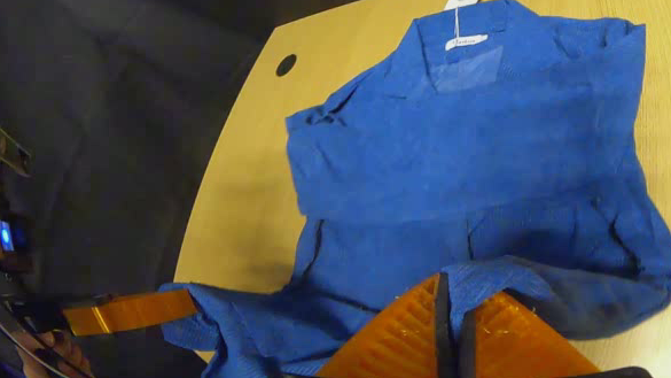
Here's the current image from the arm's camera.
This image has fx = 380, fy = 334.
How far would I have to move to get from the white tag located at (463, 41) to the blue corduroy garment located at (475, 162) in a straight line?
around 19.5 centimeters
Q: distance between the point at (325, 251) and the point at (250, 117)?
around 38.7 centimeters
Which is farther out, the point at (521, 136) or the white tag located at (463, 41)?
the white tag located at (463, 41)
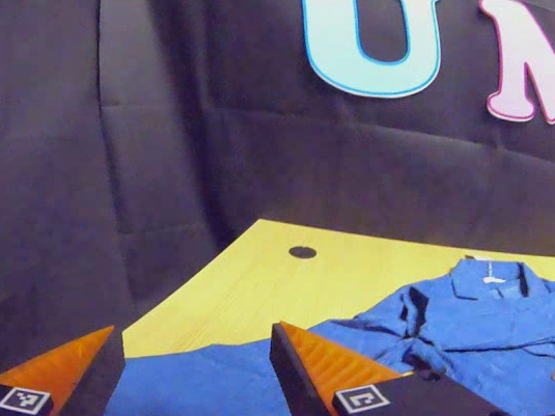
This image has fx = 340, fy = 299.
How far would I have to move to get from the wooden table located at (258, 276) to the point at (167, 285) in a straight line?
around 49.4 centimeters
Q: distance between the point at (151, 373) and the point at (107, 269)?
around 55.7 centimeters
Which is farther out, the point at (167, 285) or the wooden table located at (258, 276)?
the point at (167, 285)
